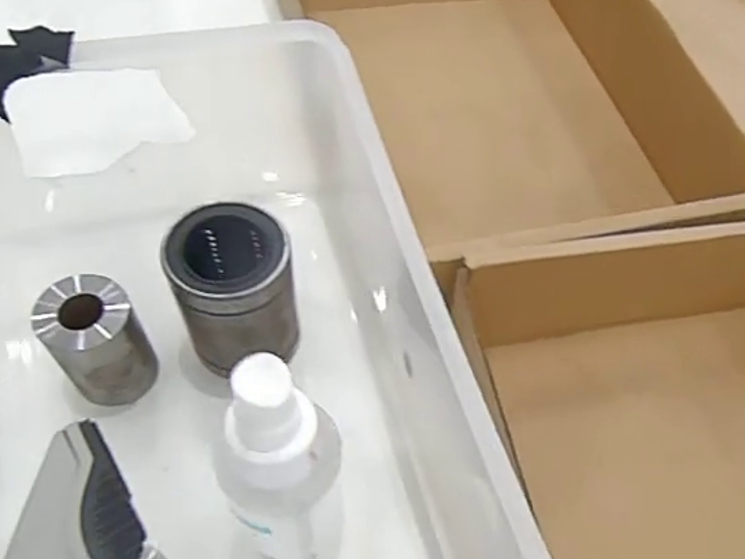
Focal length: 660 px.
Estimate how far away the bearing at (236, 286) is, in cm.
25.5
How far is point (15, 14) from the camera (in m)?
0.416
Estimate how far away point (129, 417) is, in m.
0.300
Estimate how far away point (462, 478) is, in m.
0.230
